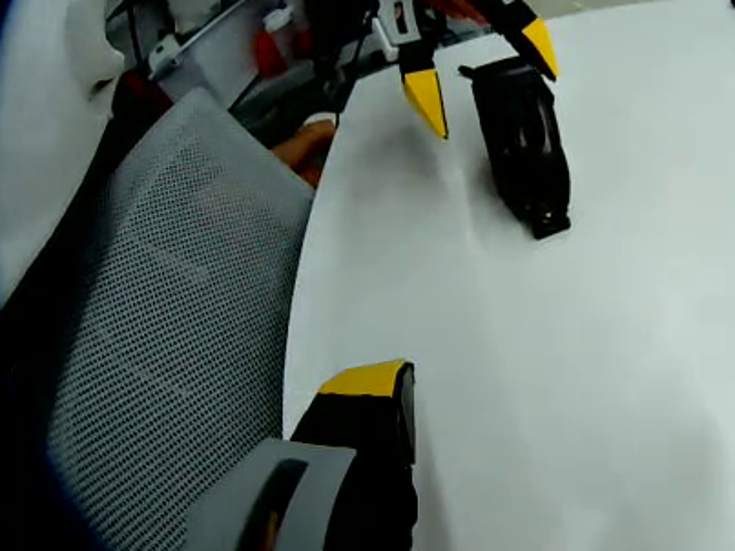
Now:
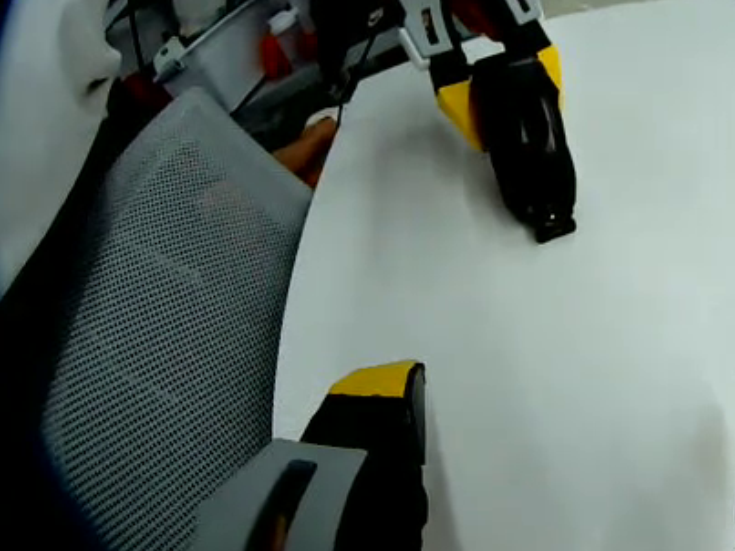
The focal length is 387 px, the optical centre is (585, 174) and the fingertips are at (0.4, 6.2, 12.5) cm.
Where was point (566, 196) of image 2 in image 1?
[561, 196]
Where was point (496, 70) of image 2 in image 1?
[495, 76]
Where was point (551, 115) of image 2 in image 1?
[548, 120]
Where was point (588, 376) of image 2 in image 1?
[583, 370]
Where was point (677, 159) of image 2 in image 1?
[666, 162]
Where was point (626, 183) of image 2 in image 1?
[617, 182]
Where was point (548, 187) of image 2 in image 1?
[542, 186]
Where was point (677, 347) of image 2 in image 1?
[669, 347]
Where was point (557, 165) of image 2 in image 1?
[552, 165]
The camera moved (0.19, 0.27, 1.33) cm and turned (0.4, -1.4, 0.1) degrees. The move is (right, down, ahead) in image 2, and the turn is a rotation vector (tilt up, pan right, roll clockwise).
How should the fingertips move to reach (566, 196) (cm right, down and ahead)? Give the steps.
Same point in image 1: (561, 196)
Lens distortion: small
Corrected for the turn = (561, 196) rotated by (-0.4, 1.4, -0.1) degrees = (571, 199)
Parallax in x = 571 − 566 = 5 px, too small to triangulate
Estimated depth ≈ 22.0 cm
Right of the camera = (x − centre x) × depth / focal length = (566 − 585) × 22.0 / 387 = -1.1 cm
Down from the camera = (y − centre y) × depth / focal length = (196 − 174) × 22.0 / 387 = 1.3 cm
Offset = (right, down, depth) − fingertips = (-1.1, 1.3, 22.0) − (0.4, 6.2, 12.5) = (-1.5, -4.9, 9.5) cm
Between the fingers? no
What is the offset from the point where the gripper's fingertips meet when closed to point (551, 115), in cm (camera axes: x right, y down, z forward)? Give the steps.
Same point in image 1: (548, 120)
Lens distortion: small
Corrected for the turn = (548, 120) rotated by (-0.4, 1.4, -0.1) degrees = (557, 123)
Parallax in y = 123 − 115 = 8 px, too small to triangulate
Estimated depth ≈ 21.4 cm
Right of the camera = (x − centre x) × depth / focal length = (551 − 585) × 21.4 / 387 = -1.9 cm
Down from the camera = (y − centre y) × depth / focal length = (115 − 174) × 21.4 / 387 = -3.3 cm
Offset = (right, down, depth) − fingertips = (-1.9, -3.3, 21.4) − (0.4, 6.2, 12.5) = (-2.3, -9.5, 8.9) cm
Between the fingers? no
